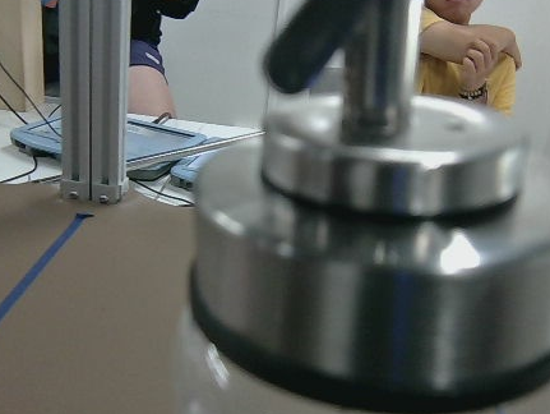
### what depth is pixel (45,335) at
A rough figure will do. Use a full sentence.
The depth of pixel (45,335) is 18 inches.

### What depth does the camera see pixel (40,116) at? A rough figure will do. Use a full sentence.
From the lens, pixel (40,116) is about 49 inches away.

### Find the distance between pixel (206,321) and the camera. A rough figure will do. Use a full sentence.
The scene depth at pixel (206,321) is 12 inches.

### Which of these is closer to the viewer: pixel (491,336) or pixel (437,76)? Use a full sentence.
Looking at pixel (491,336) and pixel (437,76), what sits nearer the lens is pixel (491,336).

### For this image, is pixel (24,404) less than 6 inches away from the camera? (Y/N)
N

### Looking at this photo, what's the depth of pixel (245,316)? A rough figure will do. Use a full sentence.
The distance between the lens and pixel (245,316) is 11 inches.

